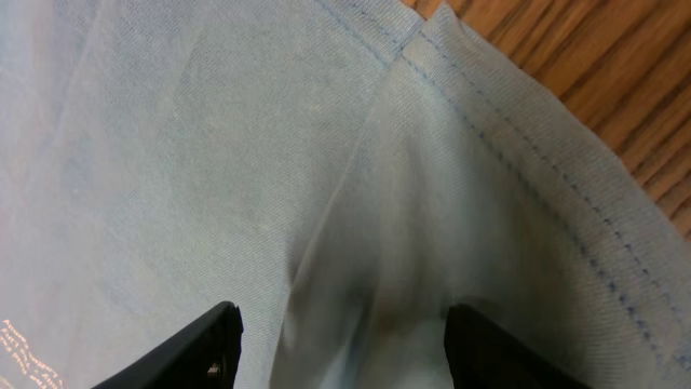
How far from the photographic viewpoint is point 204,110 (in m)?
0.120

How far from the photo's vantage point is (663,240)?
8.1cm

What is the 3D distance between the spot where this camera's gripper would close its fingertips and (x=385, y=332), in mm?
25

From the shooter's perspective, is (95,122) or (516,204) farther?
(95,122)

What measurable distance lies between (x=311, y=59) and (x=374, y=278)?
6.9 cm

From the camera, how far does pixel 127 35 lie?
0.407 feet

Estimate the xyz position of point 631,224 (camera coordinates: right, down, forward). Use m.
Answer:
(0.069, 0.007, 0.083)

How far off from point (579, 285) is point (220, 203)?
0.113 m

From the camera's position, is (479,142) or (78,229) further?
(78,229)

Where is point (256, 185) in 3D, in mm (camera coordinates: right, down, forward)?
(-29, -3, 119)

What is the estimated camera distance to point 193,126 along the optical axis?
0.404 ft

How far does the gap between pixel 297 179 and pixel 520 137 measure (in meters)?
0.065

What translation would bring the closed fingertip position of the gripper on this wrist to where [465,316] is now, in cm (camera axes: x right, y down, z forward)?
(3.0, -0.6, -1.2)

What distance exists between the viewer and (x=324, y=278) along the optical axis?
116 mm

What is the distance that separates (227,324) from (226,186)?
0.174 feet

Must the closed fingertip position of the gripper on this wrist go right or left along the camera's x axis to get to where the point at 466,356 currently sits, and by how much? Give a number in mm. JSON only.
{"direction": "right", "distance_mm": 29}

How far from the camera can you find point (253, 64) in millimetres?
110

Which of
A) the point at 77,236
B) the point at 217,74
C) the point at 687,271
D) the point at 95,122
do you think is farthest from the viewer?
the point at 77,236

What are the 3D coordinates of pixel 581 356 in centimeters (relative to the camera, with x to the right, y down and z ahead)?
(6.4, 4.4, 9.3)

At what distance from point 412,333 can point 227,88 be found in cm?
9.9

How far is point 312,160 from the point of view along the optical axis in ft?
0.362

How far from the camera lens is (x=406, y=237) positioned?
0.103 meters

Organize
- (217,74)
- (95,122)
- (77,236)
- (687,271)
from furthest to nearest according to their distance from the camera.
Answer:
1. (77,236)
2. (95,122)
3. (217,74)
4. (687,271)

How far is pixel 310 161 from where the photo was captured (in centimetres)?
11.1

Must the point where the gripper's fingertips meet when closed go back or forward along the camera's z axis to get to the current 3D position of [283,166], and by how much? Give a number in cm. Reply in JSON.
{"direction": "forward", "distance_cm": 2.0}

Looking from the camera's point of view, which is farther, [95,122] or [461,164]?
[95,122]

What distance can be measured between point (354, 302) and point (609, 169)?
79 millimetres
